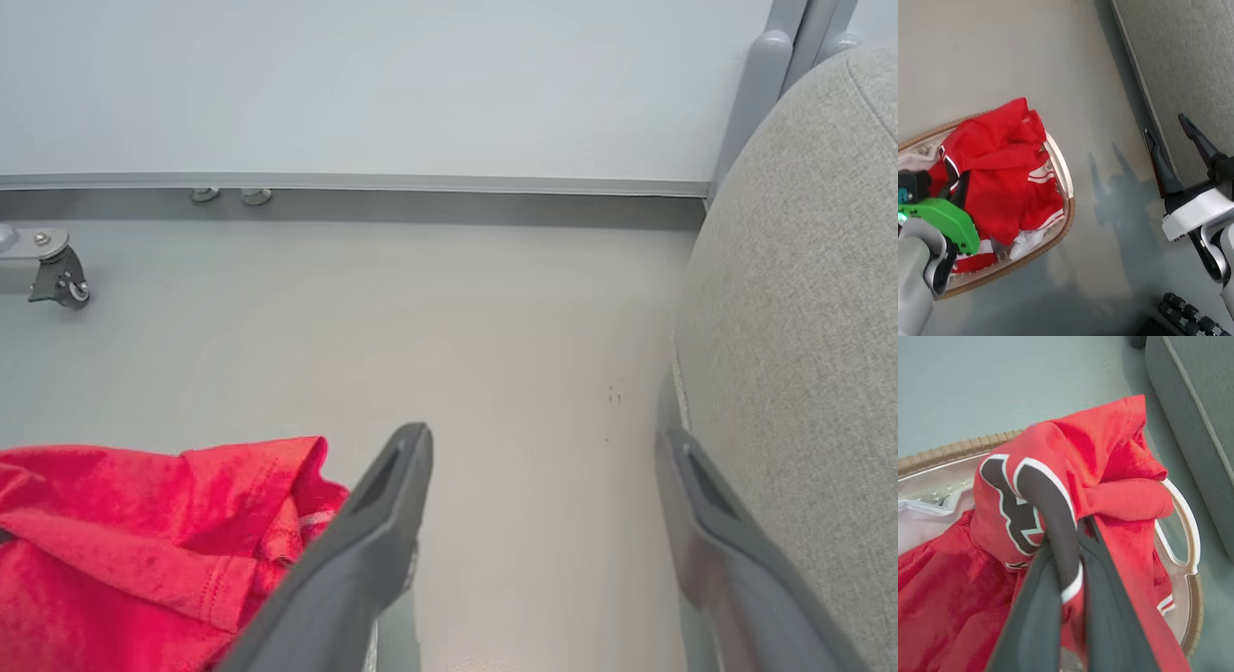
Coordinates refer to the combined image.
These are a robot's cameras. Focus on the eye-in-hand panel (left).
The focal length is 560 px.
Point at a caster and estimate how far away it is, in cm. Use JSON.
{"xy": [60, 282], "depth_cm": 58.5}
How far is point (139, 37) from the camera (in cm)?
51.8
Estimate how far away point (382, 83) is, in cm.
55.3
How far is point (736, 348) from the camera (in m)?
0.298
